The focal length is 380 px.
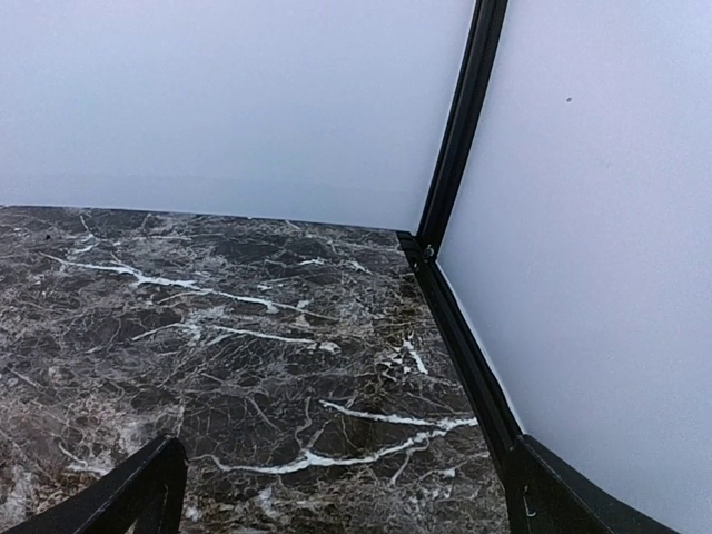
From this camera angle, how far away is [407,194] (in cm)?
51.6

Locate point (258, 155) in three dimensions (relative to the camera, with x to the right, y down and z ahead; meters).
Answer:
(-0.110, -0.142, 0.460)

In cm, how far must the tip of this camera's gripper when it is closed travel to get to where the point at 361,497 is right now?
13.4

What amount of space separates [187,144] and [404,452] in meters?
0.420

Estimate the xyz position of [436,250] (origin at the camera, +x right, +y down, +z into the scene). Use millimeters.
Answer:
(130, -24, 536)

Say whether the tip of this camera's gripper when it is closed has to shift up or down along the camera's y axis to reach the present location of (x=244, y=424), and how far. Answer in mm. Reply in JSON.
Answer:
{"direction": "down", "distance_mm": 50}

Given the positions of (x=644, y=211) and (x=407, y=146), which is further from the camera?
(x=407, y=146)

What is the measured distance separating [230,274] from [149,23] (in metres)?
0.318

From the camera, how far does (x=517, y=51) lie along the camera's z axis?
13.69 inches

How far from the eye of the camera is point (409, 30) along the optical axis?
1.298ft

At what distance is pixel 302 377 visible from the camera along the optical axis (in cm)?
27.2

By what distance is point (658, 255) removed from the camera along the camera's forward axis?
188mm

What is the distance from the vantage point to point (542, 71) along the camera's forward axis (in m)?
0.308

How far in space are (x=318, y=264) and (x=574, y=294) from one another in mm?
253

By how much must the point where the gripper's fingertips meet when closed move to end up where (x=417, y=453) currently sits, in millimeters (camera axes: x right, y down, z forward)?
(48, 71, 137)

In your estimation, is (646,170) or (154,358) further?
(154,358)

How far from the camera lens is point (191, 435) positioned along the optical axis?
0.695 ft

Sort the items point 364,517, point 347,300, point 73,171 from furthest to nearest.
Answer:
point 73,171 > point 347,300 > point 364,517

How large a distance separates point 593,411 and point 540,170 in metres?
0.218

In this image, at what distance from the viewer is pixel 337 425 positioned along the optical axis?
241 millimetres

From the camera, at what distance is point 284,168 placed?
47.4cm

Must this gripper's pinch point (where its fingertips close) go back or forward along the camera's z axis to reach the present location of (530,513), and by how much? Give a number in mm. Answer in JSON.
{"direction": "back", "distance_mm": 17}

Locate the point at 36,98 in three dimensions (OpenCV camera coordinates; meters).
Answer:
(-0.414, -0.226, 0.358)

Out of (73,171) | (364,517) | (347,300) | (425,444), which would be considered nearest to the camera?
(364,517)

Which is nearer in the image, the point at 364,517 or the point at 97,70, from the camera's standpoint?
the point at 364,517

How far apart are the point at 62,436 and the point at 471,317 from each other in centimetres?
41.4

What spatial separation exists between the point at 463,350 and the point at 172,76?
449 mm
